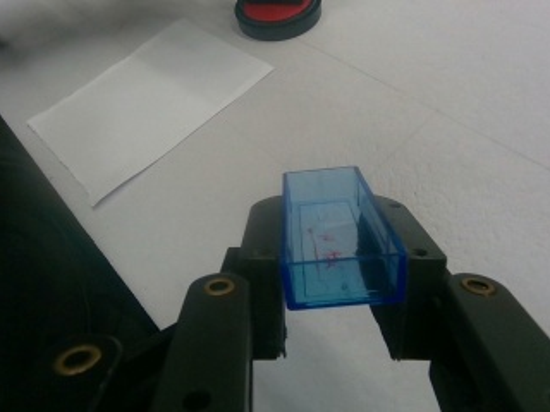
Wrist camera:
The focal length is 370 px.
[INFO] farther from viewpoint the paper slip at pixel [143, 98] vs the spot at pixel [317, 315]: The paper slip at pixel [143, 98]
[INFO] Euclidean distance the spot at pixel [119, 151] to the paper slip at pixel [143, 98]: 5 cm
[INFO] Distance (the spot at pixel [0, 60], the spot at pixel [248, 72]): 23 cm
[INFO] the spot at pixel [336, 35] distance to camera: 28 cm
[INFO] the spot at pixel [21, 327] or the spot at pixel [365, 42] nearer camera: The spot at pixel [21, 327]
[INFO] the spot at pixel [119, 151] z-depth: 25 cm
[INFO] depth diff the spot at pixel [0, 60] - the spot at pixel [248, 72]: 6 cm
